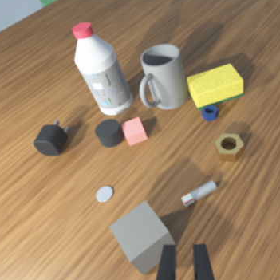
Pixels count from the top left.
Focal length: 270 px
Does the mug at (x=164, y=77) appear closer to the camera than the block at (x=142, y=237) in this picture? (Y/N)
N
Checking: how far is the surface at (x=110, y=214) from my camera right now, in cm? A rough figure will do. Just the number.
40
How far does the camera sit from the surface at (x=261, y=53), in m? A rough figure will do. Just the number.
0.55
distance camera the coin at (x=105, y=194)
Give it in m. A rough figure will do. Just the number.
0.43
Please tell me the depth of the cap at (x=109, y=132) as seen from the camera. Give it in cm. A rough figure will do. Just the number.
47
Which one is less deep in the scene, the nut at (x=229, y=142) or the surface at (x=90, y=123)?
nut at (x=229, y=142)
